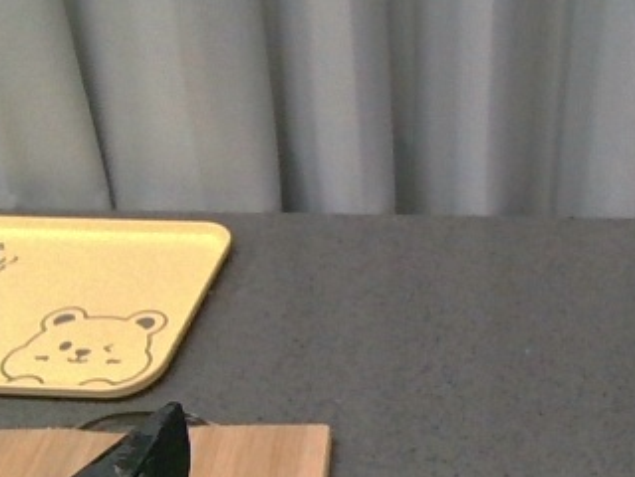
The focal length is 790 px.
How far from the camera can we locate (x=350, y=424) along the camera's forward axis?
1.675ft

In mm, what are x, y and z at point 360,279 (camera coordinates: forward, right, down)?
(667, 37, 34)

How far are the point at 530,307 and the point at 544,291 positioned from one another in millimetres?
28

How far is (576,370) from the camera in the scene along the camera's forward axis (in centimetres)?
53.4

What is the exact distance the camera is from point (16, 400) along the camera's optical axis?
565 mm

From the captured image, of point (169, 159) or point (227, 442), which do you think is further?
point (169, 159)

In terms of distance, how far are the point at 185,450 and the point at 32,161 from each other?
2.376 ft

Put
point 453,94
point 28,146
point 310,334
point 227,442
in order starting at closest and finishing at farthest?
point 227,442 < point 310,334 < point 453,94 < point 28,146

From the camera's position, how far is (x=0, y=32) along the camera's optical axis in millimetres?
706

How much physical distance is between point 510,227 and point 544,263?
2.83 inches

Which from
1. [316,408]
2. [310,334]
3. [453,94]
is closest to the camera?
[316,408]

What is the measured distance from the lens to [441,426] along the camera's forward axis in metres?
0.499

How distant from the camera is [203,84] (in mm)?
713

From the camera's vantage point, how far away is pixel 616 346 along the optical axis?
0.554 meters

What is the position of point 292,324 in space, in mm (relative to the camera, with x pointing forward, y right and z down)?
(615, -17, 66)

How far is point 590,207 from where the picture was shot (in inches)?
29.32

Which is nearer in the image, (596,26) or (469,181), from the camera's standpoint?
(596,26)

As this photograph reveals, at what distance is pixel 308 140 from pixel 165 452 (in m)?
0.668

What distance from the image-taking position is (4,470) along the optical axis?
19.19 inches

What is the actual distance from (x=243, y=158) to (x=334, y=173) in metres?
0.086

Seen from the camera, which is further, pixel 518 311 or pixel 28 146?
pixel 28 146

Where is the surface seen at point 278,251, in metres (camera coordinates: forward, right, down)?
(0.720, -0.032, 0.012)

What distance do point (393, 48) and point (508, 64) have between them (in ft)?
0.346
